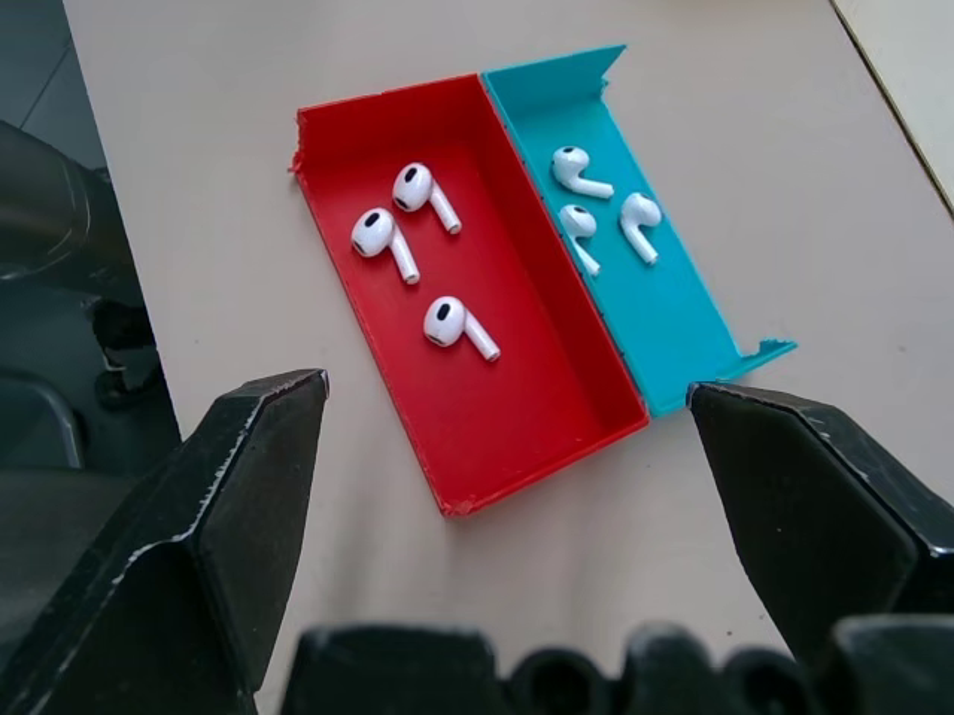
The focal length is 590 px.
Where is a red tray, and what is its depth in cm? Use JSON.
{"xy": [492, 428], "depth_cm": 21.6}
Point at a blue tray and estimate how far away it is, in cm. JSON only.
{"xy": [671, 334], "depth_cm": 24.7}
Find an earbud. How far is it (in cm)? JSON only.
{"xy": [449, 319], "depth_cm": 21.4}
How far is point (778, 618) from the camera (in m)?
0.079
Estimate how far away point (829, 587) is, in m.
0.068
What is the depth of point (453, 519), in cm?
20.5
